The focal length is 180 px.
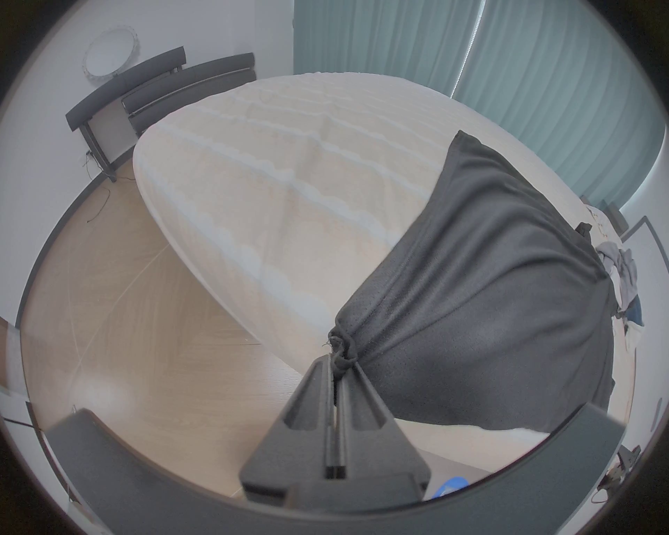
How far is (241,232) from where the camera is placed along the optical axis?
0.402 ft

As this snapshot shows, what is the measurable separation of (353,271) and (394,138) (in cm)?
21.6

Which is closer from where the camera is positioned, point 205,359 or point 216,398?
point 216,398

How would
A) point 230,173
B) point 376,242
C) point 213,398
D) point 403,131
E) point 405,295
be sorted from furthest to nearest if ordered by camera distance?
point 213,398 > point 403,131 > point 230,173 > point 376,242 > point 405,295

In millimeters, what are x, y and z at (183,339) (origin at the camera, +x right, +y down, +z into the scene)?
(-460, 223, 434)

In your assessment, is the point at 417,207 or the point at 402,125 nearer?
the point at 417,207

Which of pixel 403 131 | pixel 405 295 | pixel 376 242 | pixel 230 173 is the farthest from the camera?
pixel 403 131

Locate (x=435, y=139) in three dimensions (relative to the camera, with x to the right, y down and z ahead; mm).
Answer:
(166, -208, 233)

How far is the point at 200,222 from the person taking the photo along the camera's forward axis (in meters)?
0.13

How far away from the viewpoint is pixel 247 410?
1.236ft

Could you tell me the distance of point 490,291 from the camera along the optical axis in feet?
0.34

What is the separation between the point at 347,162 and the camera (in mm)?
167

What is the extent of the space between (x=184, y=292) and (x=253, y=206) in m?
0.58

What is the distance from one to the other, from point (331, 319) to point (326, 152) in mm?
166

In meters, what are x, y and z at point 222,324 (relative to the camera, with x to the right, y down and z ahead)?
(-0.328, 0.169, 0.472)

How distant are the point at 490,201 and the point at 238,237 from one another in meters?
0.26

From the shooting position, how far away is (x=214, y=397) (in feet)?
1.24

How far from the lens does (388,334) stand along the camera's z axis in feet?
0.32

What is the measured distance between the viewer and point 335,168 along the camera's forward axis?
16.0cm

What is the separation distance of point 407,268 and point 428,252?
0.02 meters

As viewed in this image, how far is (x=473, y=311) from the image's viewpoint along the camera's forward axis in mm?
100

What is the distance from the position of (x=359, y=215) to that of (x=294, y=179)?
2.60 inches

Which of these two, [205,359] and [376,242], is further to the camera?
[205,359]
